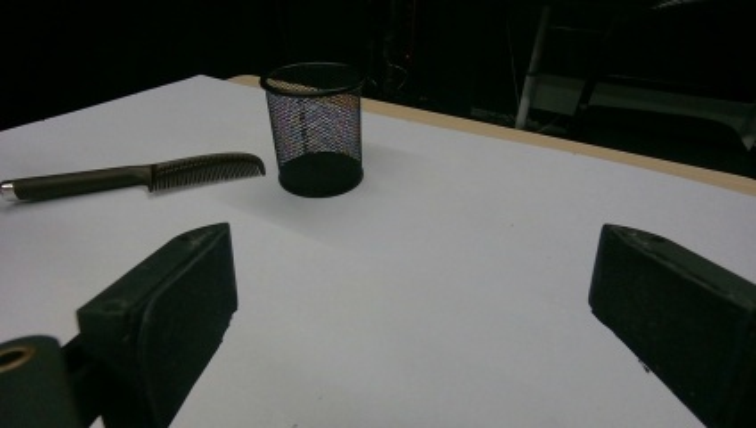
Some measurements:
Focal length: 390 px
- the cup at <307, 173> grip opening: 8 cm
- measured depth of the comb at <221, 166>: 39 cm
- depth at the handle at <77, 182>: 35 cm
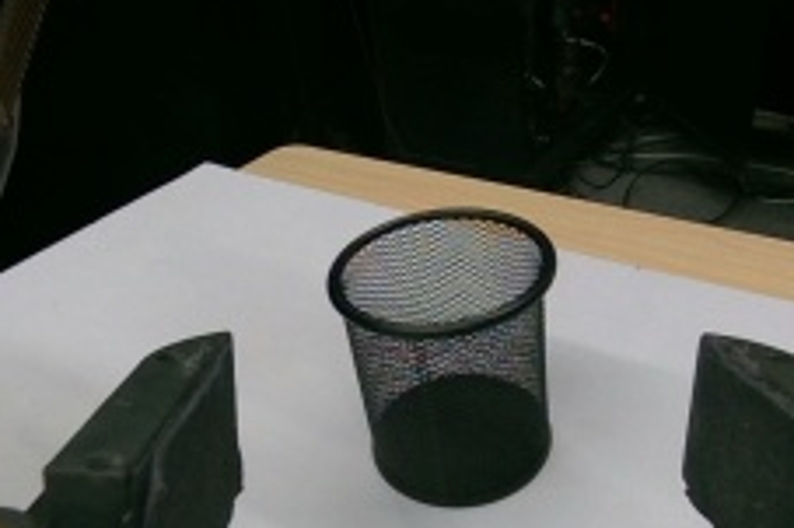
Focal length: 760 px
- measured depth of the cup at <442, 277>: 34 cm
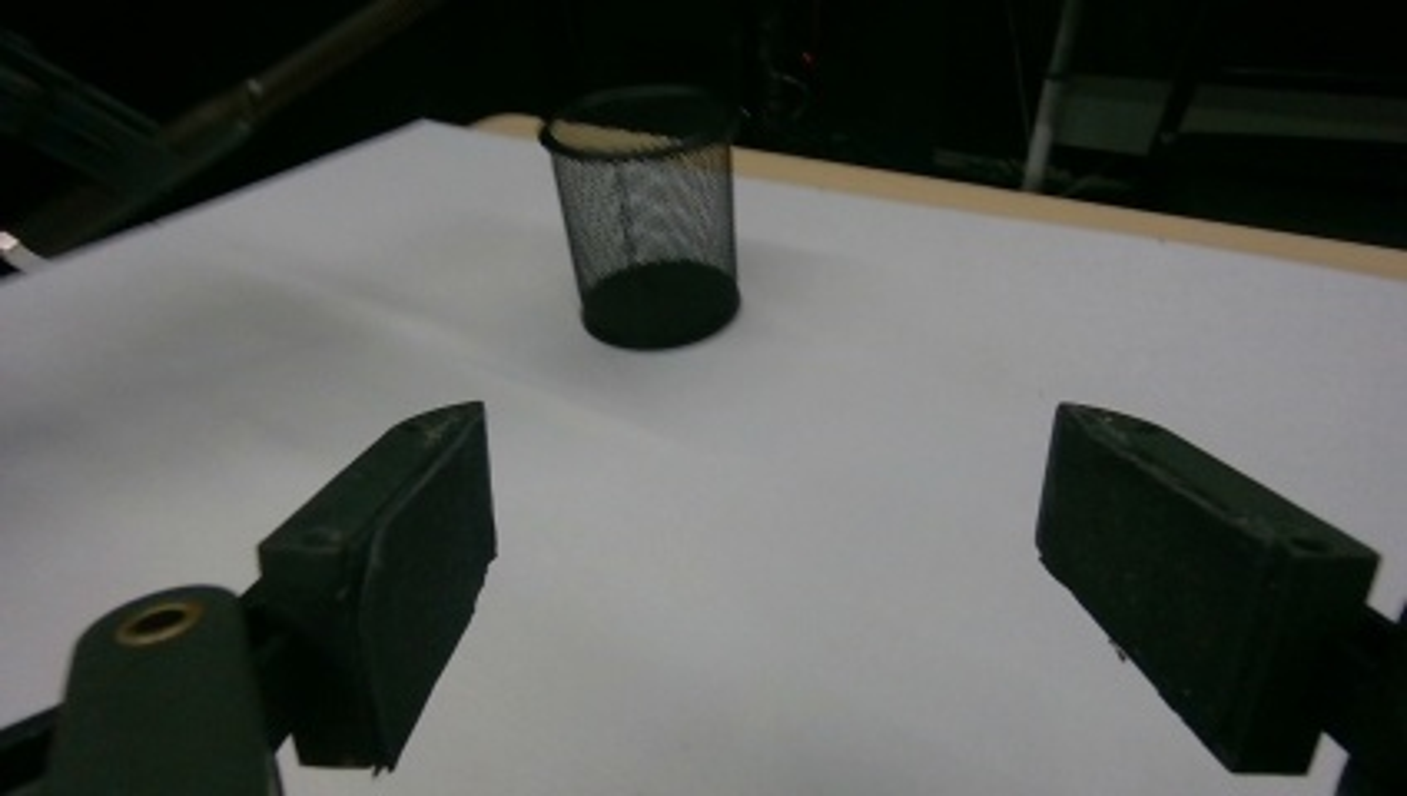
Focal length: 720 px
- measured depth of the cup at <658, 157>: 29 cm
